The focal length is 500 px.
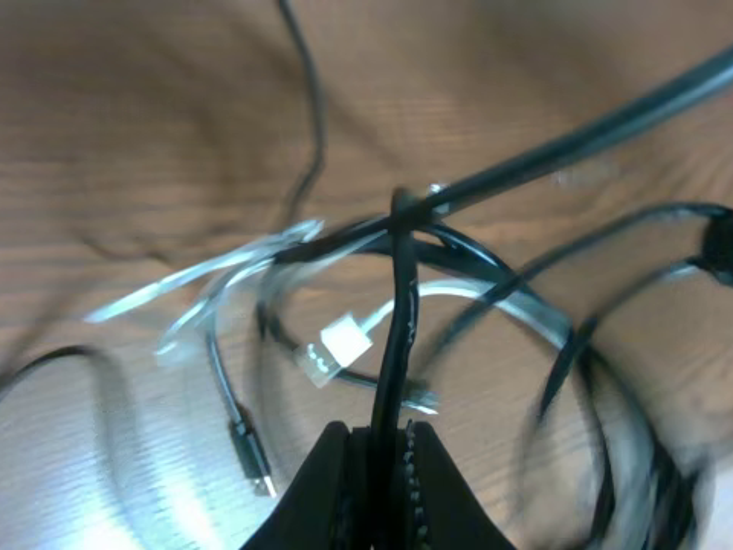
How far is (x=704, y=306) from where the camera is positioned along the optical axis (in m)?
0.477

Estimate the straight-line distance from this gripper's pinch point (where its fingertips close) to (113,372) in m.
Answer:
0.197

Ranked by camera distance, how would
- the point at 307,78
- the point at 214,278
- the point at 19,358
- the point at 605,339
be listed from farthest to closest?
1. the point at 605,339
2. the point at 307,78
3. the point at 214,278
4. the point at 19,358

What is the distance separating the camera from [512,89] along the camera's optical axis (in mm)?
372

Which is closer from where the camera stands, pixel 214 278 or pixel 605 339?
pixel 214 278

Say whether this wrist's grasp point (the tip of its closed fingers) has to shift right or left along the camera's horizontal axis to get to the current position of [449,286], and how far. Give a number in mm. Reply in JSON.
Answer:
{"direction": "right", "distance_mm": 55}

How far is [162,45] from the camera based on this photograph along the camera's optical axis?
26.1 centimetres

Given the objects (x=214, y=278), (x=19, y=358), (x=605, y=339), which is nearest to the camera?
(x=19, y=358)

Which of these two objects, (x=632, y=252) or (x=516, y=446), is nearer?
(x=516, y=446)

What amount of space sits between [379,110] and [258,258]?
0.410 ft

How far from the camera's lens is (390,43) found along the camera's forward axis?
0.325 meters

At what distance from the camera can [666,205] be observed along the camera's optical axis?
455 mm

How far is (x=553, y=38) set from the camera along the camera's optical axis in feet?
1.296

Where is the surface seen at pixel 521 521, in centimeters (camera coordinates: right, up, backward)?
(11.4, -18.2, -36.0)

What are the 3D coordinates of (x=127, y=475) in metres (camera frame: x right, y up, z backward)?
(-0.118, -0.099, -0.247)

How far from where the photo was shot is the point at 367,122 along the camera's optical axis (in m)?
0.315

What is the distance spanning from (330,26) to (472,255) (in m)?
0.175

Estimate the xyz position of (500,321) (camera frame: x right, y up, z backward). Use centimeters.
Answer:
(9.7, -3.4, -35.8)

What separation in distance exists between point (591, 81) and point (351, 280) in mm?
282

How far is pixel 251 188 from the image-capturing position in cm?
28.0

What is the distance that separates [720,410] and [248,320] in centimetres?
48.1

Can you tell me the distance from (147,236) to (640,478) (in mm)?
438

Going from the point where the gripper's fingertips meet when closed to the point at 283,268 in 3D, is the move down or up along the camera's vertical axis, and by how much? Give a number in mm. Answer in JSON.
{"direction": "up", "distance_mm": 38}

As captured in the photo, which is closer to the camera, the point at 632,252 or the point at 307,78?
the point at 307,78

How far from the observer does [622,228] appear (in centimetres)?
42.4

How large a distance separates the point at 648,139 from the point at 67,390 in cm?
48.7

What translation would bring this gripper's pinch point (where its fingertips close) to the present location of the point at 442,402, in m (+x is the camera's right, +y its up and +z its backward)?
(0.049, -0.052, -0.237)
